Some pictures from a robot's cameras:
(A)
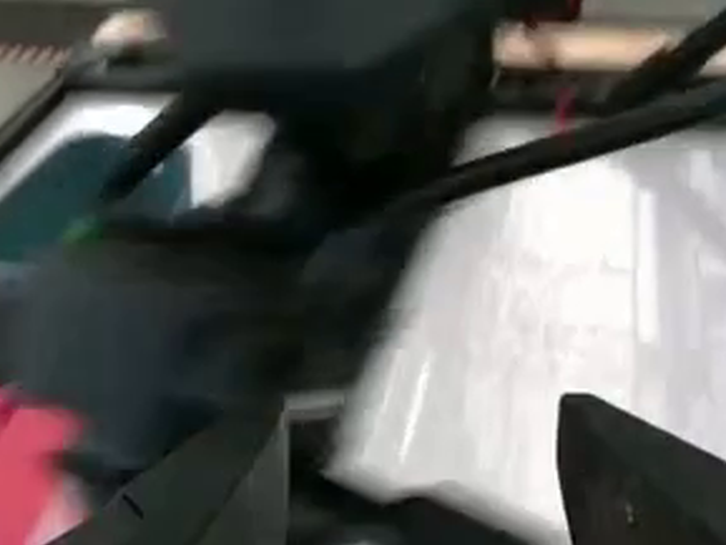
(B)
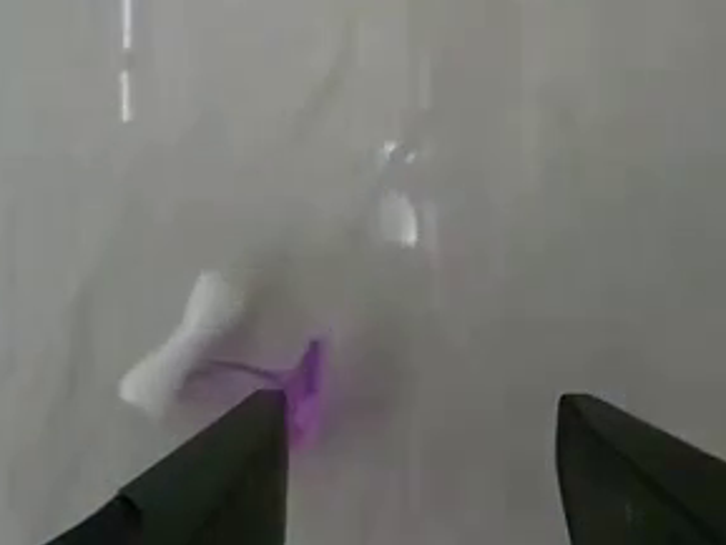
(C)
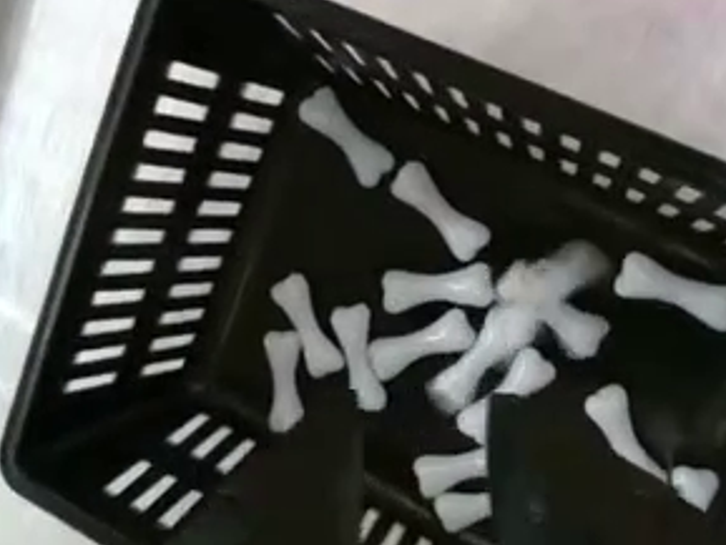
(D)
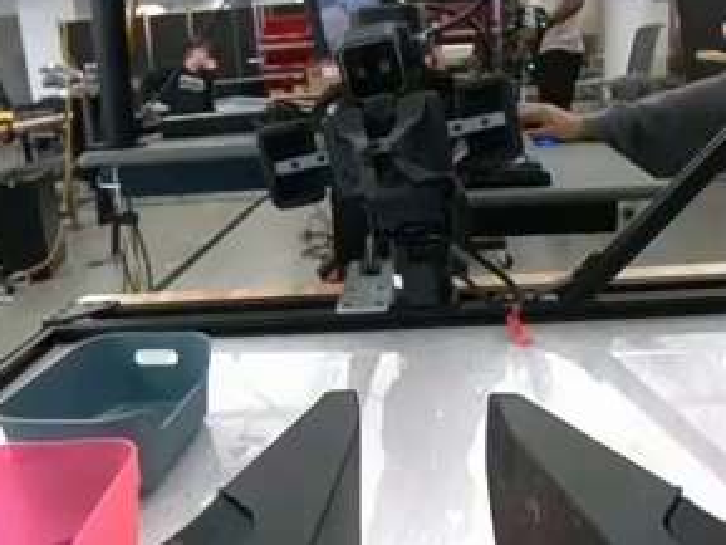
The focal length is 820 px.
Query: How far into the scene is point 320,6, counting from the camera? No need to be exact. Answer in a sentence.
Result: Point 320,6 sits about 103 centimetres away.
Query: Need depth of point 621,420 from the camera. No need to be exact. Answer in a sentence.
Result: That's 55 centimetres.
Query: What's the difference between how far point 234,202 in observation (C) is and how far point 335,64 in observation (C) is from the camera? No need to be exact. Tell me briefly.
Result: 3 centimetres more distance.
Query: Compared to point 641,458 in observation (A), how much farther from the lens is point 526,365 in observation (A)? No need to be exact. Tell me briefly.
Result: 38 centimetres.
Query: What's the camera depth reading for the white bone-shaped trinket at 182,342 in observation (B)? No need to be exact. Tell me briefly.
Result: 13 centimetres, roughly.
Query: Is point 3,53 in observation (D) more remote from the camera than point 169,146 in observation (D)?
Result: Yes.
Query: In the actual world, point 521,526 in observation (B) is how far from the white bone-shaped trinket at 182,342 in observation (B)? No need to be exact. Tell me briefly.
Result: About 6 centimetres.
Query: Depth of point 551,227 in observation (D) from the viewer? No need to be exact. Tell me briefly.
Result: 106 centimetres from the camera.
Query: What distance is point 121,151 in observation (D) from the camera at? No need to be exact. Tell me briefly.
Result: 114 centimetres, roughly.
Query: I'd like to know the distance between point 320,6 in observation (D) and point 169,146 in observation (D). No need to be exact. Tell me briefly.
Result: Straight line: 29 centimetres.
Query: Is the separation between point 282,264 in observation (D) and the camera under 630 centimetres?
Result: Yes.
